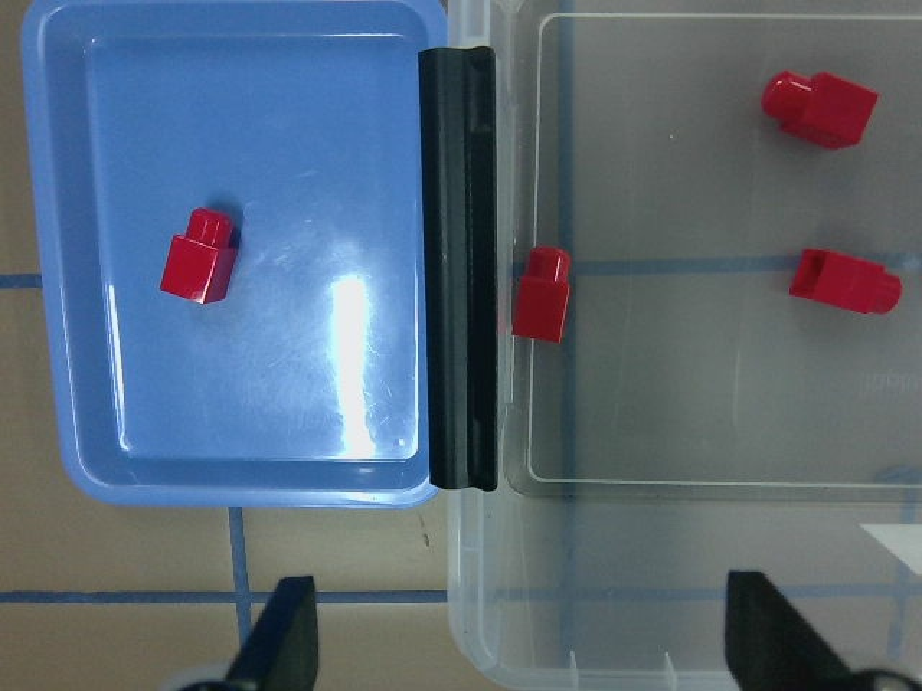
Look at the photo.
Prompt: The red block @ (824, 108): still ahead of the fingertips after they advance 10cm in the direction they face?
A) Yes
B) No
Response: A

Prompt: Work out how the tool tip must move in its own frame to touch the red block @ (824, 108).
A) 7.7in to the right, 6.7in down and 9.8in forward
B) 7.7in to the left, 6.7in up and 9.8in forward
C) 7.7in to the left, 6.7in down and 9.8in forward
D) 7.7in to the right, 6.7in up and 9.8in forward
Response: D

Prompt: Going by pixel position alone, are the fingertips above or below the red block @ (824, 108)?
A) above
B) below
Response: B

